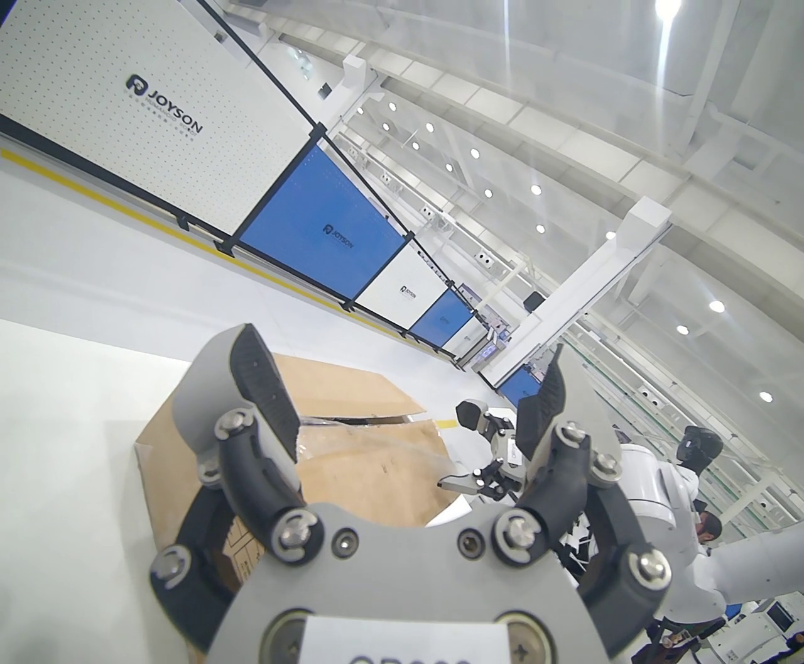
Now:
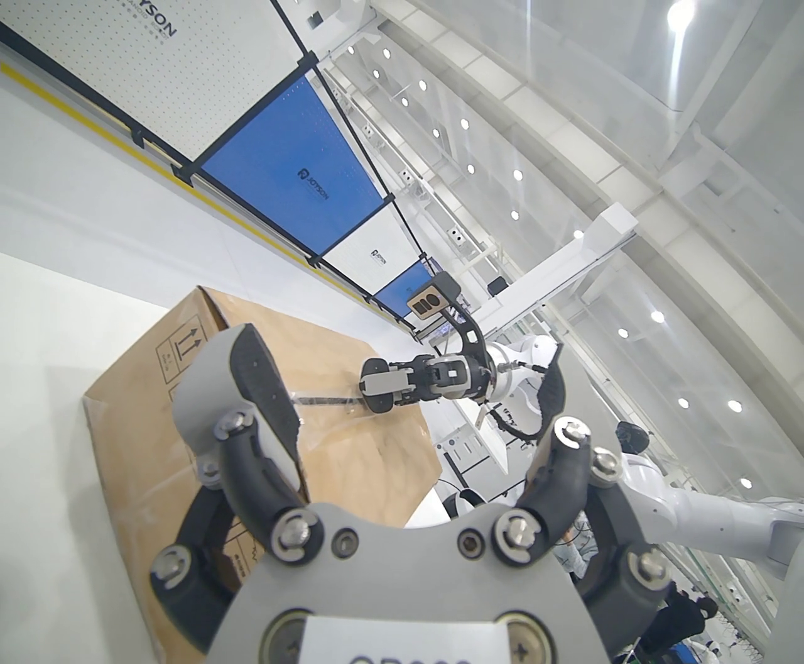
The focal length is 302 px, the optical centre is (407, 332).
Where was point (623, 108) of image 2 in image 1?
[630, 104]
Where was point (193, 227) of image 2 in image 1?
[237, 292]
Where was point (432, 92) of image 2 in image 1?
[439, 131]
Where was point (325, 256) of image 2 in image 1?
[357, 300]
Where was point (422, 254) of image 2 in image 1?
[449, 282]
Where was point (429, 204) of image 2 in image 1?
[453, 233]
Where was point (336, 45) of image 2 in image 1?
[346, 109]
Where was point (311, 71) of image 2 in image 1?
[322, 140]
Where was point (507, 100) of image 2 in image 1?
[511, 123]
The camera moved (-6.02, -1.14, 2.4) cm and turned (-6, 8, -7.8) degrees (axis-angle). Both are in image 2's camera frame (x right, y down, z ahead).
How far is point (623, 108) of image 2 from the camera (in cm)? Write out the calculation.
In image 1: (630, 104)
Lens distortion: too large to triangulate
Depth by eye ≈ 404.1 cm
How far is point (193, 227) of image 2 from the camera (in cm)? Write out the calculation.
In image 1: (237, 292)
Lens distortion: too large to triangulate
Depth by eye ≈ 166.9 cm
